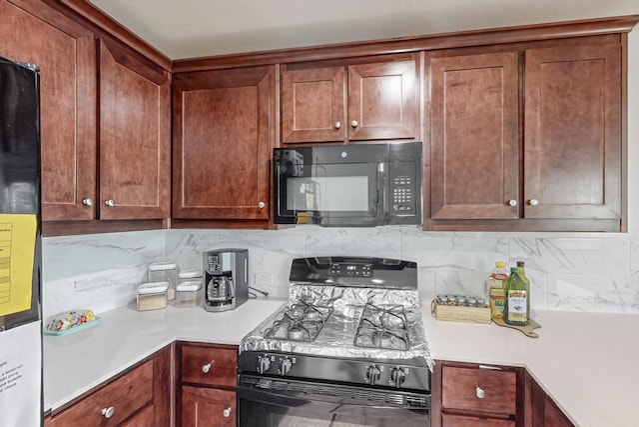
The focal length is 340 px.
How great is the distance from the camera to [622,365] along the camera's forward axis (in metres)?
1.18

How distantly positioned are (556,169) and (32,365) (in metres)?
1.86

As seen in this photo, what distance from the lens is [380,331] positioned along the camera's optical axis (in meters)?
1.45

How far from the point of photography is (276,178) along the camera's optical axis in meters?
1.67

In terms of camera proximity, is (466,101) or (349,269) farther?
(349,269)

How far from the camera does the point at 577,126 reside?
1.46 meters

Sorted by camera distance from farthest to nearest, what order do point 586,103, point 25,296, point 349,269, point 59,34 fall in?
point 349,269, point 586,103, point 59,34, point 25,296

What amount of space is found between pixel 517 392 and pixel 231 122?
1712 mm

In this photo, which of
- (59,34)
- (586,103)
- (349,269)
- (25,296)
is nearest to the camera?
(25,296)

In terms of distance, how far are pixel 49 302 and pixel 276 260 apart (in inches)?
43.9

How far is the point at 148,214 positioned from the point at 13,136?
1.06 m

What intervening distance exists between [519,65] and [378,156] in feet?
2.43

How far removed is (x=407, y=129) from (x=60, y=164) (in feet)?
4.67

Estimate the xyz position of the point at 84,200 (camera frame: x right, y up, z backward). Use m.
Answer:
(-0.92, 0.05, -1.33)

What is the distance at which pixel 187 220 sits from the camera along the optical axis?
1.84m

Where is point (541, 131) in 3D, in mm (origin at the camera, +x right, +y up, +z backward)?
(972, 358, -1481)

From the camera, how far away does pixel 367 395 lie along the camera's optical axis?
1262 mm

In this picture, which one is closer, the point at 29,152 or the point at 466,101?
the point at 29,152

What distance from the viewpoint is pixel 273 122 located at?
1.72 meters

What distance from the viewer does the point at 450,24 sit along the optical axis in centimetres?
168

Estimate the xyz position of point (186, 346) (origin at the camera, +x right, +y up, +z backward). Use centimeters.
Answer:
(-58, -58, -147)

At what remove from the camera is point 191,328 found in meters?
1.56

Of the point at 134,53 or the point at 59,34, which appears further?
the point at 134,53
